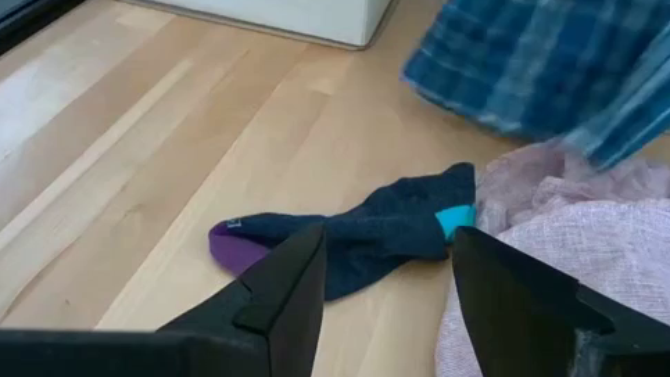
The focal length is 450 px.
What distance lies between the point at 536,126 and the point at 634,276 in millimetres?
155

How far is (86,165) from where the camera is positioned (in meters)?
0.318

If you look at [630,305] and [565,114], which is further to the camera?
[565,114]

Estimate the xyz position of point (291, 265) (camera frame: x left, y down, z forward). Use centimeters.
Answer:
(0.8, 1.4, 8.2)

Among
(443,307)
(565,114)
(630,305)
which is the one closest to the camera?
(630,305)

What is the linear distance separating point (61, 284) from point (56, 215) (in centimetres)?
5.4

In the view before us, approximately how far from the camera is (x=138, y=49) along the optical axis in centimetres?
40.6

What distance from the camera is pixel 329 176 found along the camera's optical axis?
12.61 inches

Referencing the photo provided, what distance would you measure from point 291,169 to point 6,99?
24.6 centimetres

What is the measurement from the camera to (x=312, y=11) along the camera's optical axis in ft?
1.303

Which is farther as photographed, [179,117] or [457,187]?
[179,117]

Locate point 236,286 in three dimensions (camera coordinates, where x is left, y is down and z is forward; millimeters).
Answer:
(16, 16, 74)

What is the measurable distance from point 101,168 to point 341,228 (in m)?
0.180

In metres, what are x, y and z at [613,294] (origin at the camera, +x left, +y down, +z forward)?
(-0.124, 0.047, 0.201)

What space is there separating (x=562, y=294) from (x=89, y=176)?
1.049ft

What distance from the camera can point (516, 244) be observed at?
235 mm

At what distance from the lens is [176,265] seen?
273mm

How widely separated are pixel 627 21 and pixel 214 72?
0.312 metres

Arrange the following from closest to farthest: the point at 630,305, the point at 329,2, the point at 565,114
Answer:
the point at 630,305 < the point at 565,114 < the point at 329,2

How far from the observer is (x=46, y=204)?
29.6 centimetres

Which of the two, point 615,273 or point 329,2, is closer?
point 615,273

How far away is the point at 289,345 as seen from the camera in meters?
0.071

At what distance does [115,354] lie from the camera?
0.035 metres
